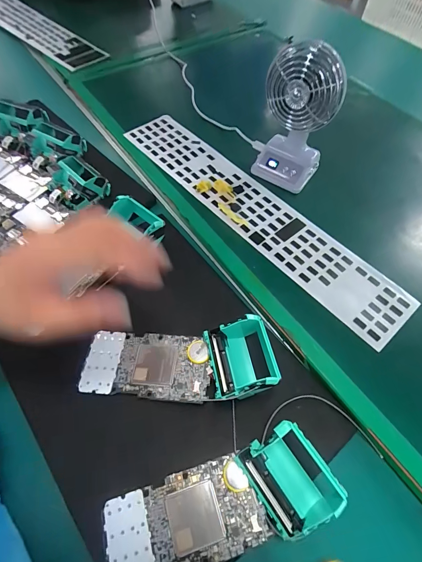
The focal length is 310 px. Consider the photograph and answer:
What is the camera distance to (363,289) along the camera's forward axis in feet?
1.223

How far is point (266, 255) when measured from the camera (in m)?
0.397

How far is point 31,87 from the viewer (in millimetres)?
674

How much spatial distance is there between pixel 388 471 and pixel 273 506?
0.120 meters

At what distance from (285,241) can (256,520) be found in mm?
296

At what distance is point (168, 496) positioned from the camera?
26.8 cm

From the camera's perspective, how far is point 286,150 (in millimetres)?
442

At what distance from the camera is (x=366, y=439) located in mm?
300

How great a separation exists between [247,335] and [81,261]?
0.618ft

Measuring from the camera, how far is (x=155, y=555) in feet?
0.811

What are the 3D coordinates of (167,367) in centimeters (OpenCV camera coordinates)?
(-4.4, 8.8, 31.8)

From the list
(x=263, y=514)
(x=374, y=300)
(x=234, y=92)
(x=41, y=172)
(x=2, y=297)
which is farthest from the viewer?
(x=234, y=92)

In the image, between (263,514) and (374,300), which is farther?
(374,300)

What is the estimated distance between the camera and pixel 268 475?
0.265 meters

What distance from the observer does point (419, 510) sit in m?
0.279

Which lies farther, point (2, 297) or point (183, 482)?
point (183, 482)

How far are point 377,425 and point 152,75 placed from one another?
708 millimetres

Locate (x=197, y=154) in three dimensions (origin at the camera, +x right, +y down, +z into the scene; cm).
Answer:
(-2.1, -19.7, 48.9)

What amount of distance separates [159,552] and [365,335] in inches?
10.96

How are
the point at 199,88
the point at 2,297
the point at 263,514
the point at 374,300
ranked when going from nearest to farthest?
the point at 2,297
the point at 263,514
the point at 374,300
the point at 199,88

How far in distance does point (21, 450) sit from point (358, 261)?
41.6 cm

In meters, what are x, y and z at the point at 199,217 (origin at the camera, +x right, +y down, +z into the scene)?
(-0.016, -0.088, 0.436)
